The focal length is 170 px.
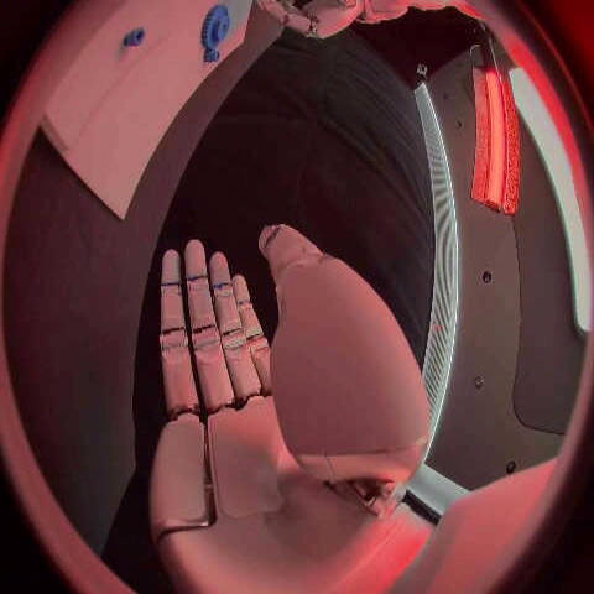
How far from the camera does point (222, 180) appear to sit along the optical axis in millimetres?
267

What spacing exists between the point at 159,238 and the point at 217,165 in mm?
156

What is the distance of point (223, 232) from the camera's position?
26.7 cm

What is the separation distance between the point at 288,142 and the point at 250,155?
0.278 feet

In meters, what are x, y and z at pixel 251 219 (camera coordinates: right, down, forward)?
(-0.071, -0.109, 0.277)

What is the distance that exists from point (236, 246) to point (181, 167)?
0.607ft

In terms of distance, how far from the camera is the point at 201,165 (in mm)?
259

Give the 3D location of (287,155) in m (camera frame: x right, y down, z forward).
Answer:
(-0.009, -0.230, 0.293)

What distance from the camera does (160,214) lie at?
0.776 feet

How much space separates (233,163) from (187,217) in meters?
0.119

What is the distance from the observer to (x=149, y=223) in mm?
215

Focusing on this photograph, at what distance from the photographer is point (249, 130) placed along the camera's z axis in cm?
27.8

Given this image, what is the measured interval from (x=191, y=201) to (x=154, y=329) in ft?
0.663

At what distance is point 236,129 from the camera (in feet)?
0.897

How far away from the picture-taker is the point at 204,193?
26.1 centimetres

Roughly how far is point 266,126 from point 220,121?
4.05 inches

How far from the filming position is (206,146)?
0.856ft

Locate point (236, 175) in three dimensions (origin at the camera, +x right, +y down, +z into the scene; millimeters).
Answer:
(-104, -183, 273)
